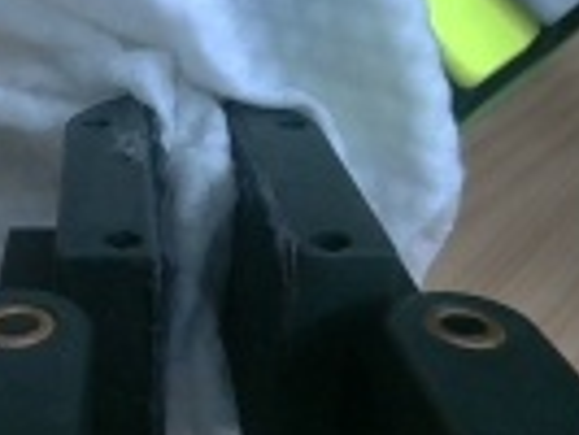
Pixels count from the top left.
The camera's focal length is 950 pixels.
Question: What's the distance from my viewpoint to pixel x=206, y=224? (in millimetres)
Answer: 83 millimetres from the camera.

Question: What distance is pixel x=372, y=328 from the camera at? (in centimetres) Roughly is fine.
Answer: Looks like 7 centimetres.

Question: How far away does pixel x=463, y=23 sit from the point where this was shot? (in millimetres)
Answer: Roughly 117 millimetres from the viewpoint.

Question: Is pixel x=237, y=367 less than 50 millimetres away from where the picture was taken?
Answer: no

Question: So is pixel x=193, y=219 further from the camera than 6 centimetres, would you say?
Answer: yes

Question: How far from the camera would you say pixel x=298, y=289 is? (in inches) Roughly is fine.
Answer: Estimated at 3 inches.

